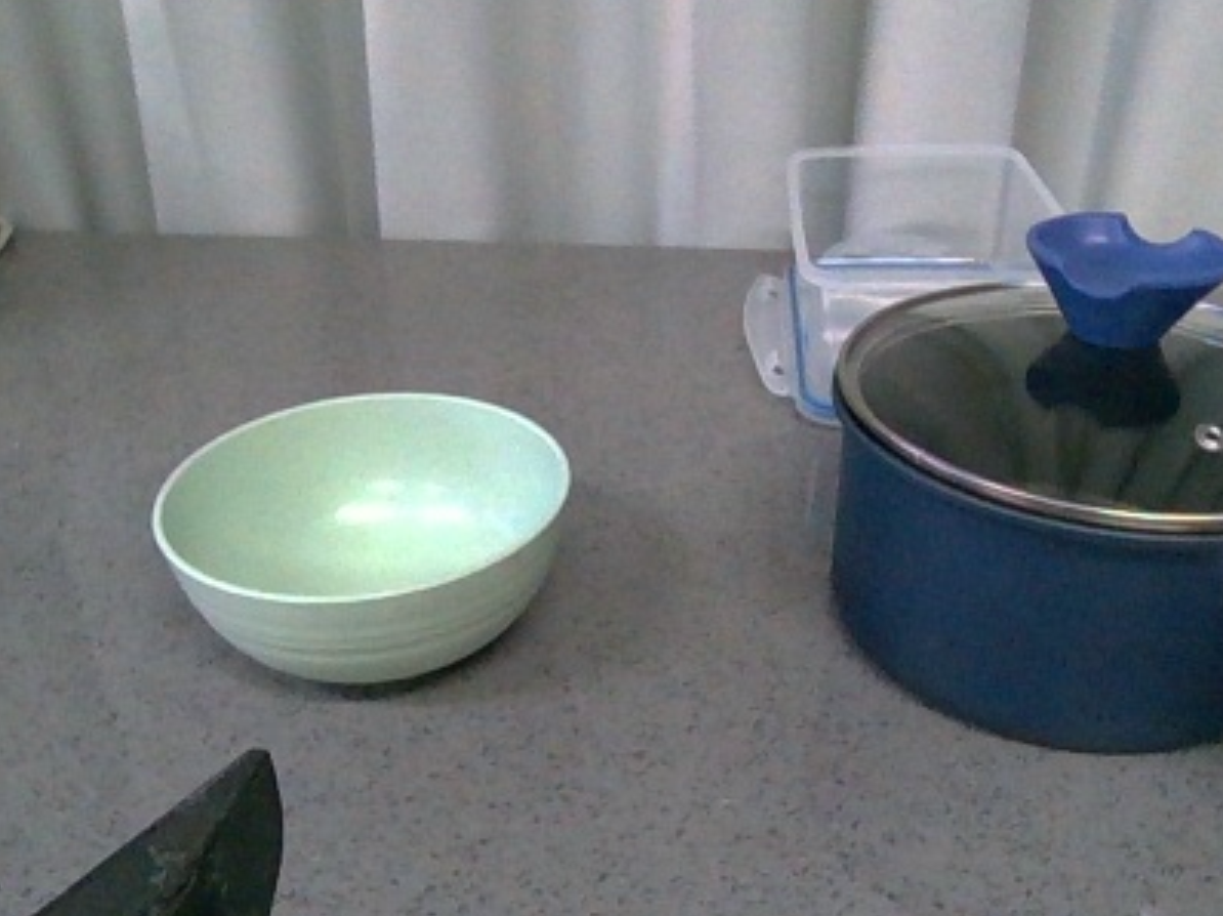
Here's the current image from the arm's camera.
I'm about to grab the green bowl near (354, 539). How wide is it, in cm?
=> 12.3cm
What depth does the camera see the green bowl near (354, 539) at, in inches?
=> 18.0in
